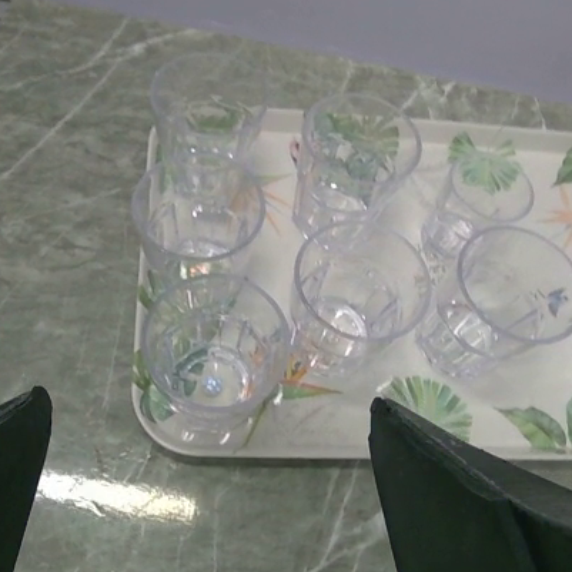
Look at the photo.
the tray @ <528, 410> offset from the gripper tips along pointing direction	144 mm
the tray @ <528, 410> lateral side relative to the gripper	right
